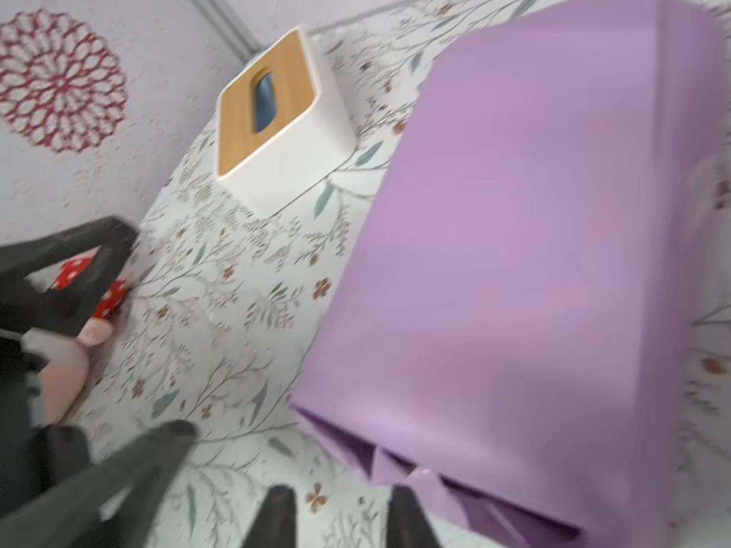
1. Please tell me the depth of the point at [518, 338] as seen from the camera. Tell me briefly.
Approximately 164 mm.
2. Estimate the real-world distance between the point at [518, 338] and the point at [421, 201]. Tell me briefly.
Around 81 mm, point to point.
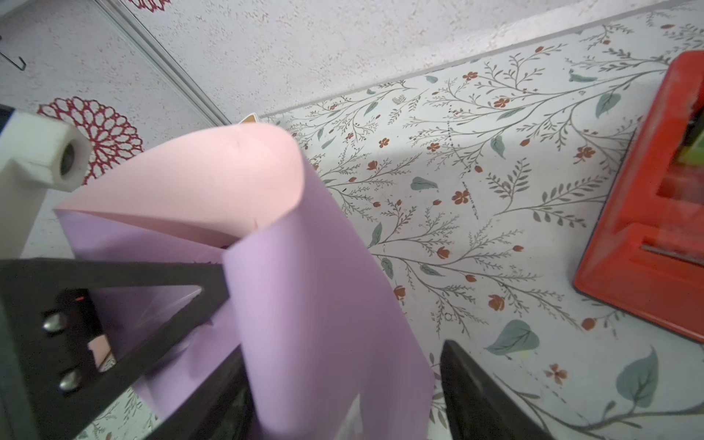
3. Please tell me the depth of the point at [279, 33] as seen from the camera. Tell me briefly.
Approximately 474 mm.
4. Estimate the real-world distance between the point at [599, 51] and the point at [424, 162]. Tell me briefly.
Around 216 mm, point to point.
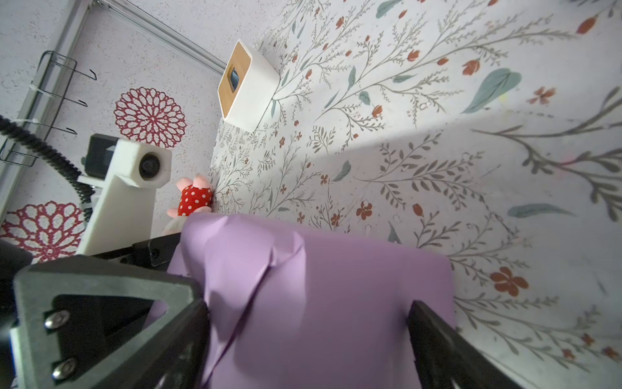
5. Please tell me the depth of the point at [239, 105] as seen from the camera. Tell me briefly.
Approximately 406 mm.
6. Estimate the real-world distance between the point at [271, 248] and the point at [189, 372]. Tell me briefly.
Around 53 mm, point to point.
